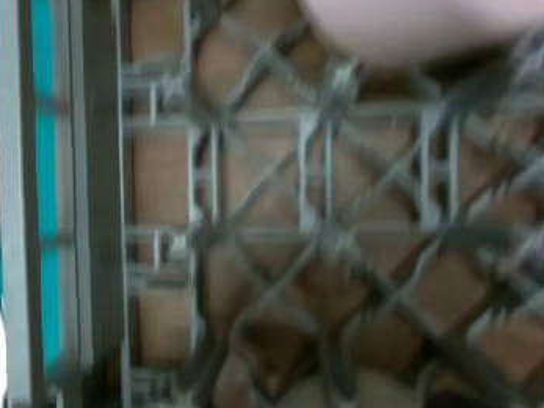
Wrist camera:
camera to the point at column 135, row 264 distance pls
248mm

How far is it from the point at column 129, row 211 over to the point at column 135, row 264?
27mm

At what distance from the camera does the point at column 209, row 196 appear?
247mm

